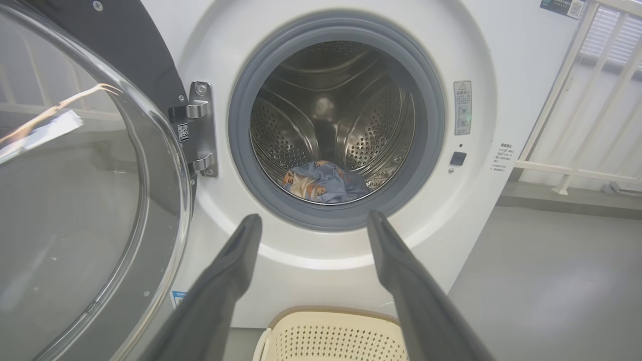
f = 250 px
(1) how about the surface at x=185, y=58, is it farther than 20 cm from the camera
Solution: Yep
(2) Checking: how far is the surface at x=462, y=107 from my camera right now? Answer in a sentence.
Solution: The surface at x=462, y=107 appears at a camera distance of 36.7 cm.
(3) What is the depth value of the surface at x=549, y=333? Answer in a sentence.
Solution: Relative to the camera, the surface at x=549, y=333 sits at a depth of 67.3 cm.
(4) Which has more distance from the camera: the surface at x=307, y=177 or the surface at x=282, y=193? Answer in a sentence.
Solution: Of the surface at x=282, y=193 and the surface at x=307, y=177, the one farther from the camera is the surface at x=307, y=177.
